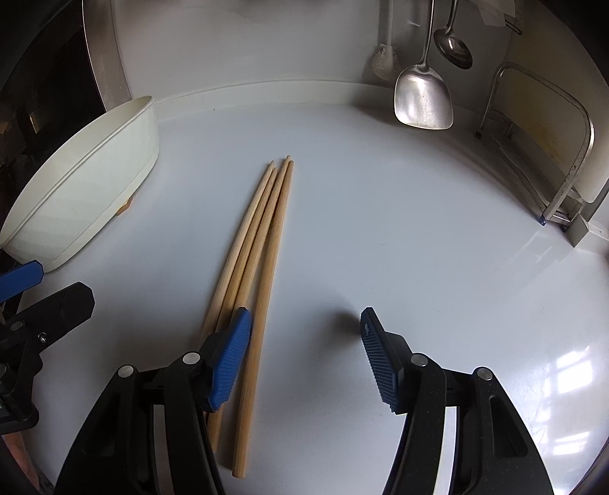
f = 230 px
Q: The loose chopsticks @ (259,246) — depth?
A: The loose chopsticks @ (259,246) sits about 15.0 centimeters away.
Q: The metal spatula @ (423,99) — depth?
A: The metal spatula @ (423,99) sits about 22.8 centimeters away.
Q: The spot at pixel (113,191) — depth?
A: The spot at pixel (113,191) sits about 15.6 centimeters away.
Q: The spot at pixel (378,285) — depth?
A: The spot at pixel (378,285) sits about 13.7 centimeters away.
